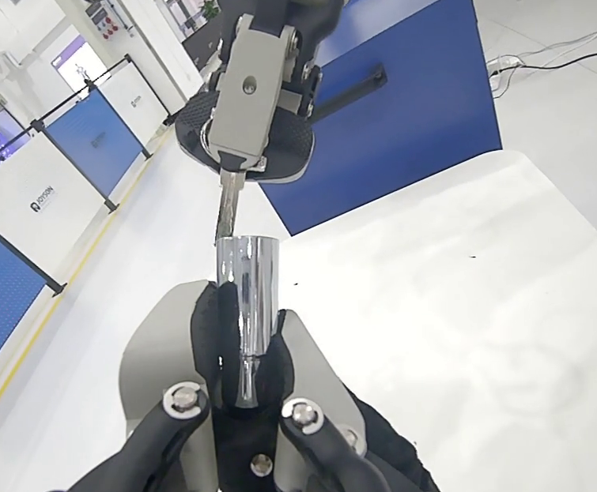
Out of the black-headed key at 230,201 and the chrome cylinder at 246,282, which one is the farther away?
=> black-headed key
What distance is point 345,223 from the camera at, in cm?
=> 68.9
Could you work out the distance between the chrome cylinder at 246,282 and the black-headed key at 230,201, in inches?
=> 2.3
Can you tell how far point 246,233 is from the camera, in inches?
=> 87.4
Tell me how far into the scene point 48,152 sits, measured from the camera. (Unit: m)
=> 3.731
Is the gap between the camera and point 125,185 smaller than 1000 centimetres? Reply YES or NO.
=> YES
